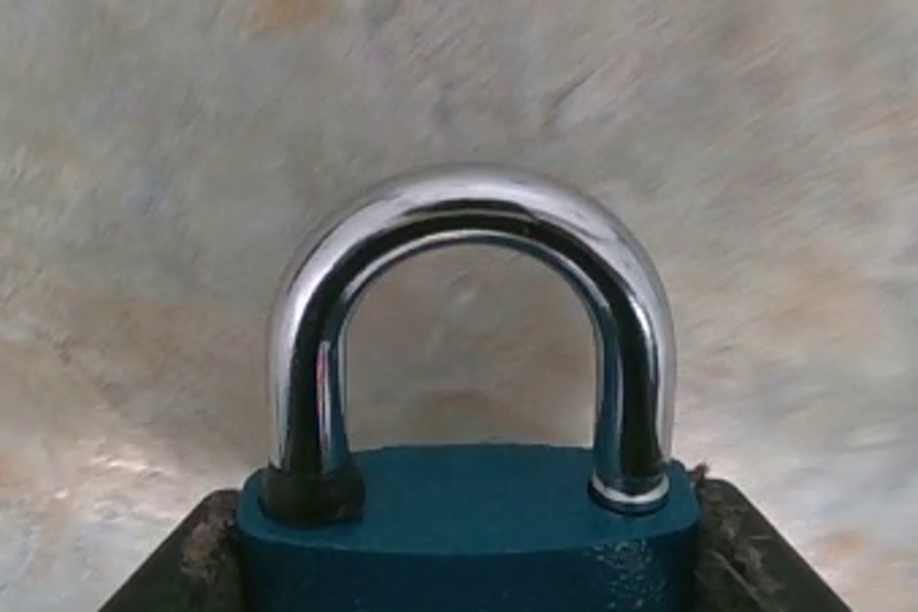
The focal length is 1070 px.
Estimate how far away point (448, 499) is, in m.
0.089
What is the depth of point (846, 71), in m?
0.104
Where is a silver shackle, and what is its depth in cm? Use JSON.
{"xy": [467, 201], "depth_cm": 8.3}
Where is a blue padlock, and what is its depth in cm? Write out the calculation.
Position in the image: (467, 607)
Opposite edges: (242, 495), (691, 495)
Size in the image = 691 − 242 = 449 px
Actual size ≈ 3.8 cm
Depth = focal length × actual size / size in the image = 1070 × 3.8 / 449 = 9.1 cm
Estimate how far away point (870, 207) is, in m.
0.108
